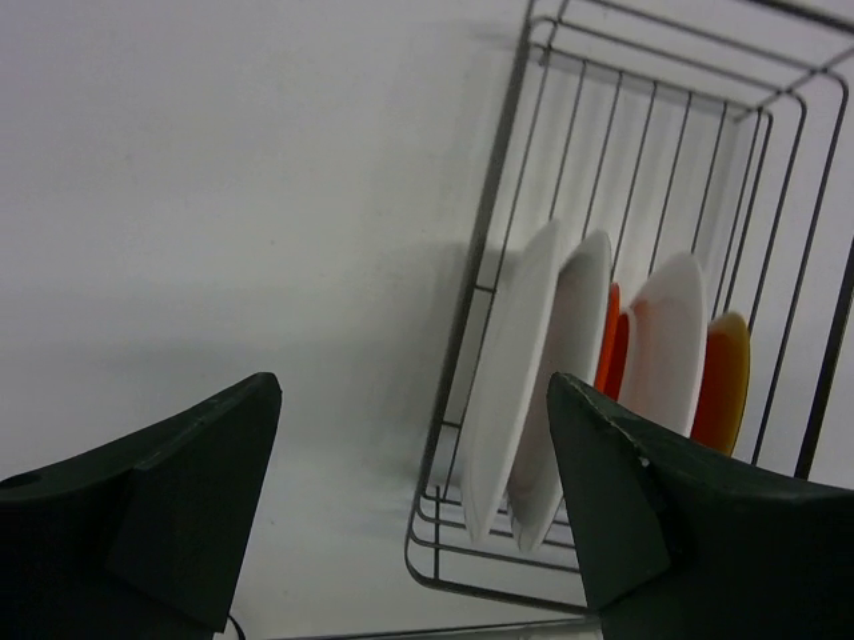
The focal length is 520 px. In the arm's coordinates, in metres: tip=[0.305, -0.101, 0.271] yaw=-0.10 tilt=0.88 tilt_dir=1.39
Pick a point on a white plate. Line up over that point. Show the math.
White plate: at (514, 374)
Spot straight below the gripper: (389, 346)
Error right in the picture ≈ 0.051 m
Error up in the picture ≈ -0.005 m
Picture right, in the arm's axes = (cos(yaw), sin(yaw)) = (cos(-0.10), sin(-0.10)) = (0.995, -0.100)
Picture up, in the arm's axes = (-sin(yaw), cos(yaw)) = (0.100, 0.995)
Move = error right · picture right + error up · picture up = 0.051 · (0.995, -0.100) + (-0.005) · (0.100, 0.995) = (0.050, -0.010) m
Target = tip + move = (0.305, -0.101) + (0.050, -0.010) = (0.355, -0.111) m
Distance to move = √(0.050² + (-0.010)²) = 0.051 m
Lined up to begin with (within 0.02 m)? 0.051 ≥ 0.02, so no
